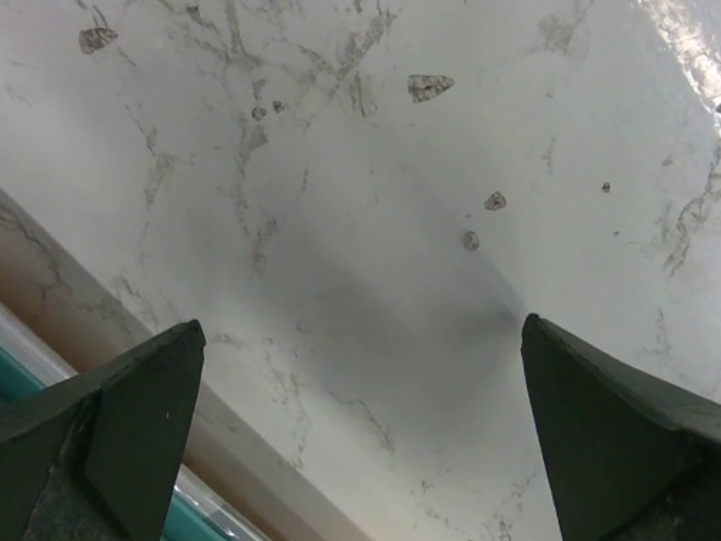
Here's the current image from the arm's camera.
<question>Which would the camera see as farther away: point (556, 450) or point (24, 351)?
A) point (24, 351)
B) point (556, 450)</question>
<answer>A)</answer>
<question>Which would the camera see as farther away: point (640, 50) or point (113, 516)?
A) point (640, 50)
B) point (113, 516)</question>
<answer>A)</answer>
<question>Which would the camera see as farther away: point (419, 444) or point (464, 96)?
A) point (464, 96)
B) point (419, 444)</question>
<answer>B)</answer>
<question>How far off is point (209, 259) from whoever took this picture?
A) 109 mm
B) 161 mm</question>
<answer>B)</answer>
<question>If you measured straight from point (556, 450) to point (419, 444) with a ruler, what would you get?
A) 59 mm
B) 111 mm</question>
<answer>A)</answer>
